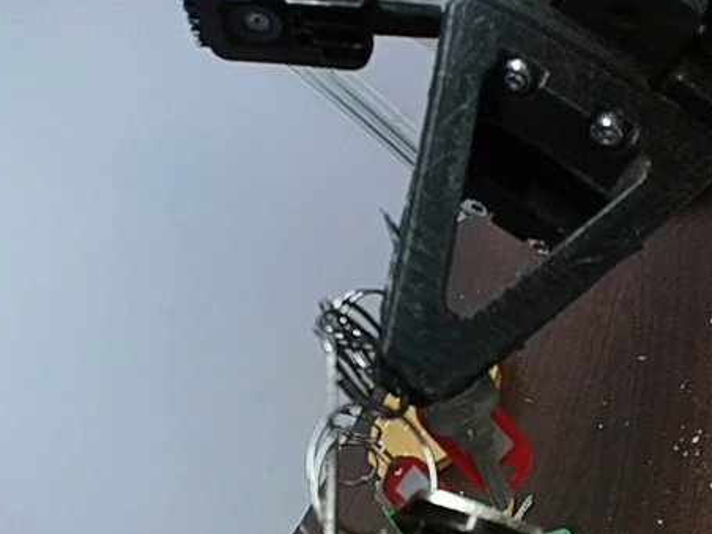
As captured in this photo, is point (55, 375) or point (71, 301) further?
point (71, 301)

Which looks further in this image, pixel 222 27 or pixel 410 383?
pixel 222 27

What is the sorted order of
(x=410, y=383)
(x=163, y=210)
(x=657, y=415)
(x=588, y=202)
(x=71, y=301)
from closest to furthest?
(x=410, y=383) → (x=588, y=202) → (x=657, y=415) → (x=71, y=301) → (x=163, y=210)

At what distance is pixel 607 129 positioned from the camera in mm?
96

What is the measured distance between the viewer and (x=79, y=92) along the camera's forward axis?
0.693 meters

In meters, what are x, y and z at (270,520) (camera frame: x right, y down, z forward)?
(-0.113, 0.337, 0.644)

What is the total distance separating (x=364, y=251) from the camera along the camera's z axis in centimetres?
85.3

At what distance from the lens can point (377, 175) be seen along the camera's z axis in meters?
0.915

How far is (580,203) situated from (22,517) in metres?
0.661

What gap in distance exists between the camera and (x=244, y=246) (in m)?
0.753

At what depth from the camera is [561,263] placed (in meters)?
0.093

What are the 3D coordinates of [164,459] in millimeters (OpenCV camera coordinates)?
(-240, 240, 606)

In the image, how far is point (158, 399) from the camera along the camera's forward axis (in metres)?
0.626

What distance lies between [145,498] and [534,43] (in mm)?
655

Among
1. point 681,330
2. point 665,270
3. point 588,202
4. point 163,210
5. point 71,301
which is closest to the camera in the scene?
point 588,202

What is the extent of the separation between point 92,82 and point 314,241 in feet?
1.403

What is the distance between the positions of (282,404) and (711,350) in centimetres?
54.0

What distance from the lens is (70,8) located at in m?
0.719

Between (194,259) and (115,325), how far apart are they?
144mm

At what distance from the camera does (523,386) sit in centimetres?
49.5

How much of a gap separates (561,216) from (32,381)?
63.5 cm

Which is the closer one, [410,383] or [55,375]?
[410,383]

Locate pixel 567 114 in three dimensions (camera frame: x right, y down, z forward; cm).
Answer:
(4.3, -3.1, 9.8)
